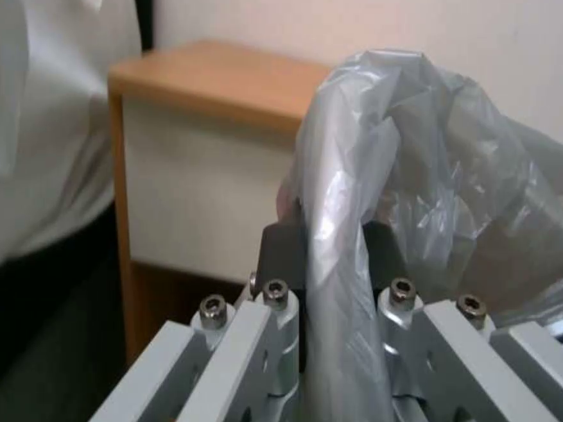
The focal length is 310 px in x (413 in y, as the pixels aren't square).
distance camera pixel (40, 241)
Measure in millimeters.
About 318 millimeters.

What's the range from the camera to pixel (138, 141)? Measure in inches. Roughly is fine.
Roughly 12 inches.

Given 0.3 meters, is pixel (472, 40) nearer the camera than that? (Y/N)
N

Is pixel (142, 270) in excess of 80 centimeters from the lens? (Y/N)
N

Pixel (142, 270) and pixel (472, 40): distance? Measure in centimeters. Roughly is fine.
About 62 centimeters, straight-line.

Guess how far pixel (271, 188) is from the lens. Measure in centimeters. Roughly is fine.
Maybe 32 centimeters.

